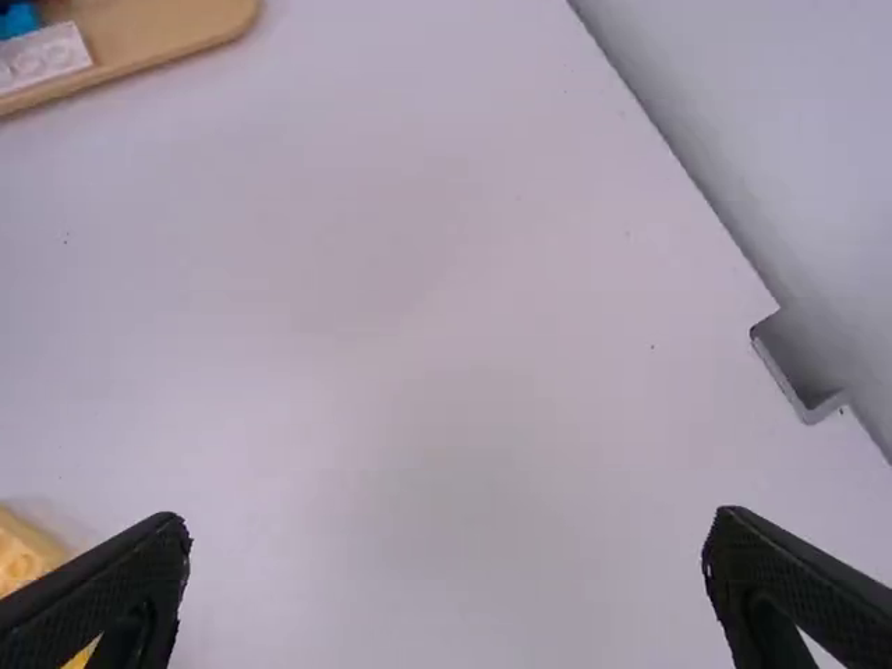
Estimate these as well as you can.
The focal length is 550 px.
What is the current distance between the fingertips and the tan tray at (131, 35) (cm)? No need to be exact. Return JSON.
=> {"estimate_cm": 37}
